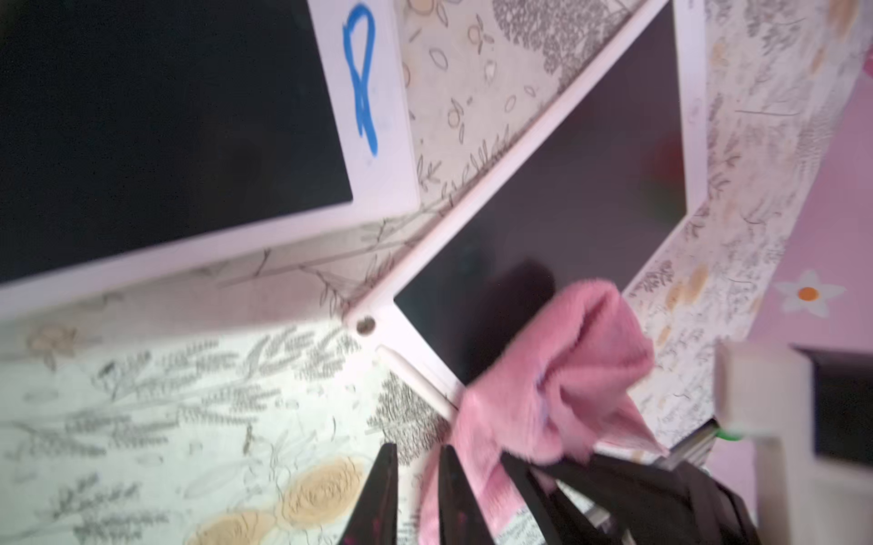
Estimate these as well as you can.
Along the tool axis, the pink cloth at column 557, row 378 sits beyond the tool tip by 6.3 centimetres.
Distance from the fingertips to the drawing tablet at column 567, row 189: 14.1 centimetres.
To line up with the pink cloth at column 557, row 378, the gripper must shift right.
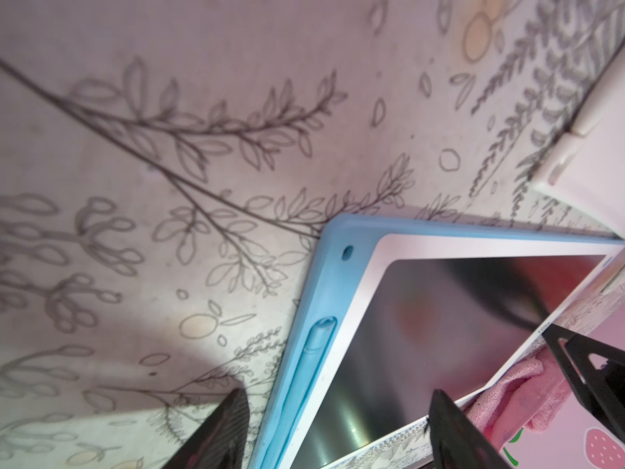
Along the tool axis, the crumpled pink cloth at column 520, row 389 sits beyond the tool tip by 16.9 centimetres.
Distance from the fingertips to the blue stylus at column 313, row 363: 1.6 centimetres.
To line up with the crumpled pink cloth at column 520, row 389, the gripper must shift right.
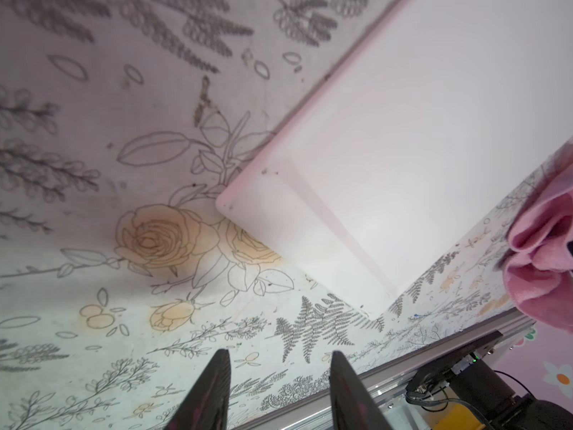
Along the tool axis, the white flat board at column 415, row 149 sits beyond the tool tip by 5.4 centimetres.
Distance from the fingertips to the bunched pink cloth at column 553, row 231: 27.3 centimetres.
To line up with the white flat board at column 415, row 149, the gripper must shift right.
